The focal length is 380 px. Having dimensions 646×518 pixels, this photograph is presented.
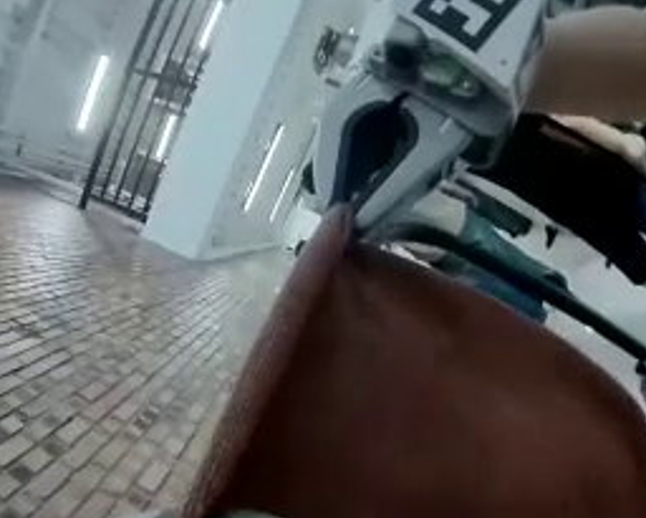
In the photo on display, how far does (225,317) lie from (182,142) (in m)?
1.95

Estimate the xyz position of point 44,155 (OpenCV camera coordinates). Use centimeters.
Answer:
(-346.1, -152.5, 406.4)

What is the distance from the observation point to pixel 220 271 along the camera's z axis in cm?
346.5

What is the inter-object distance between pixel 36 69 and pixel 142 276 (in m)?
3.58

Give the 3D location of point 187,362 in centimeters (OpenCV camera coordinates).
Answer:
(-52.9, 41.3, 142.0)

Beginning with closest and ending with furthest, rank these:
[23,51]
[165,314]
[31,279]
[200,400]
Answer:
1. [200,400]
2. [31,279]
3. [165,314]
4. [23,51]

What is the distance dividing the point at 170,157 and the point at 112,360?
2665 millimetres

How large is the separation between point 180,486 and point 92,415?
317 mm

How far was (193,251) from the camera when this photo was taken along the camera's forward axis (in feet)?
11.25

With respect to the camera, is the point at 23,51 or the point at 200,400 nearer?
the point at 200,400

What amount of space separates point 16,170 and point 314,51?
3.60m

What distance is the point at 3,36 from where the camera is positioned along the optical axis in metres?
3.06

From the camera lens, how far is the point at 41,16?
3346mm

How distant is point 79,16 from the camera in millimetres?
3915

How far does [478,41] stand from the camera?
0.23 m

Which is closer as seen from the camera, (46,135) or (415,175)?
(415,175)

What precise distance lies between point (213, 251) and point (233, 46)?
1986 mm

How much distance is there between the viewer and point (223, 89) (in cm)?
335.8

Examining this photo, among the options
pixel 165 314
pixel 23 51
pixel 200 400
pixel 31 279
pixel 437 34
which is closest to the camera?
pixel 437 34

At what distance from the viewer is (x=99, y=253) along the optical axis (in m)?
2.23

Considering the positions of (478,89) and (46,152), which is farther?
(46,152)

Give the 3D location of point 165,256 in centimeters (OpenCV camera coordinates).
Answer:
(-130.6, -5.1, 303.7)

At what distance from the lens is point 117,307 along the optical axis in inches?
62.38
